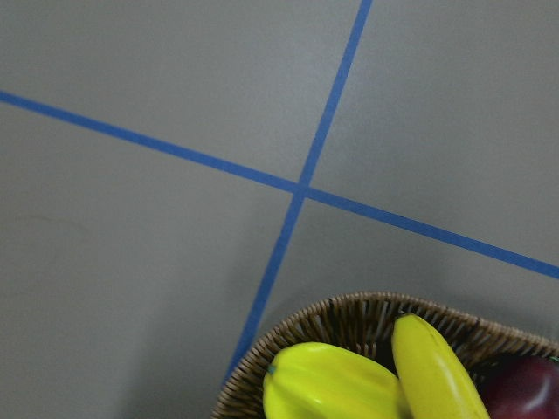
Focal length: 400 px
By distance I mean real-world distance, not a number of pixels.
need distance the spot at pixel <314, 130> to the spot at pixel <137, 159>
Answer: About 14.5 cm, straight-line.
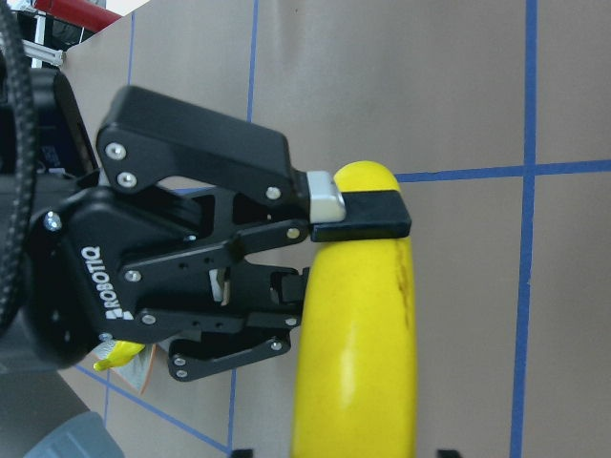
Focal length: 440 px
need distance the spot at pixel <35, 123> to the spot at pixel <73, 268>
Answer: About 5.9 cm, straight-line.
